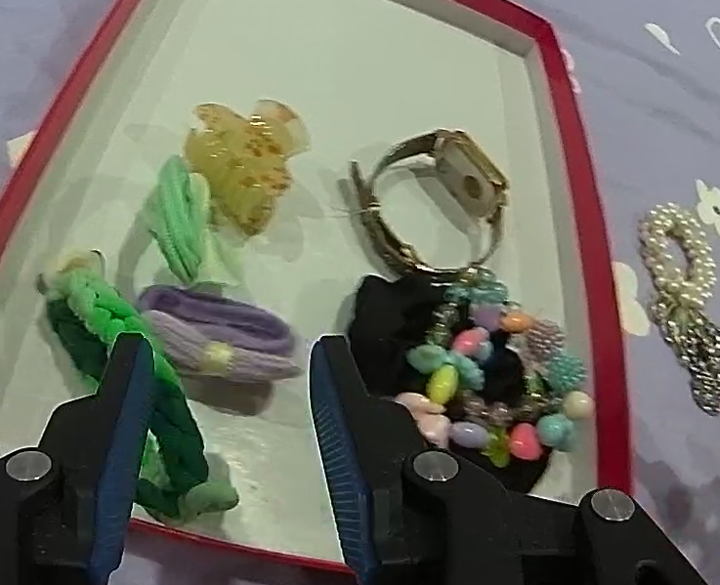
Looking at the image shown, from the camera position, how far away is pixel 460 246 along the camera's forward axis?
0.240 meters

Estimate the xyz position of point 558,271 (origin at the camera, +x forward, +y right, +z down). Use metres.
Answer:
(0.255, 0.087, -0.007)

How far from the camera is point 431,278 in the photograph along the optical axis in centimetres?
20.7

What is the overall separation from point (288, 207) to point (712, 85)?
1.290 ft

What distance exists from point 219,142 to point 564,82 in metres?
0.196

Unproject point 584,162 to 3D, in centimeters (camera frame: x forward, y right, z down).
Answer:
(26.2, 10.6, -5.5)

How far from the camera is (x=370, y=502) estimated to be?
8.0 centimetres

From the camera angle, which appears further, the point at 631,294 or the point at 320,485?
the point at 631,294

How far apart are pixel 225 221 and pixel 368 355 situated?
0.217 ft

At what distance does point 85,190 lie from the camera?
0.182 metres

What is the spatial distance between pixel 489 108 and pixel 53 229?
0.707 feet

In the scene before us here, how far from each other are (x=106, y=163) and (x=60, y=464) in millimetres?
142

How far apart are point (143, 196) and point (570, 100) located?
0.698ft

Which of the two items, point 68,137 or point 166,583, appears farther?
point 68,137

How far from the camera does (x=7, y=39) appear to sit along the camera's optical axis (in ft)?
0.624

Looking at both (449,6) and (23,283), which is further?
(449,6)

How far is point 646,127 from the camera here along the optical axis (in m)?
0.346

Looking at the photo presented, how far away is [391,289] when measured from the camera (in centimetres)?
19.7

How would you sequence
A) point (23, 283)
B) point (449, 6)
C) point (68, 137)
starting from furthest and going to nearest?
point (449, 6), point (68, 137), point (23, 283)

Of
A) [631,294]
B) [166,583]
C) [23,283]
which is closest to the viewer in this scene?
[166,583]

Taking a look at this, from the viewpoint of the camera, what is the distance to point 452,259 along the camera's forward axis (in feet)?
0.772

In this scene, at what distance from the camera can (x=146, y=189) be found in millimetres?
193

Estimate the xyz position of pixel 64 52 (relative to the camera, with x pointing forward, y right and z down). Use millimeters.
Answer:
(200, -113, -92)
